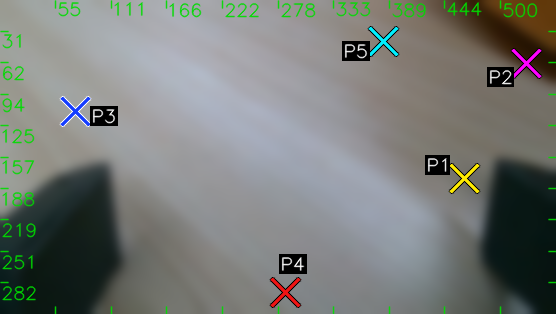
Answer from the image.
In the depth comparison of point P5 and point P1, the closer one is point P1.
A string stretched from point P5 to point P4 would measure 8.0 cm.
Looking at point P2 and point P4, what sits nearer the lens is point P4.
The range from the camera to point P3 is 11.8 cm.
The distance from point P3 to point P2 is 13.1 cm.
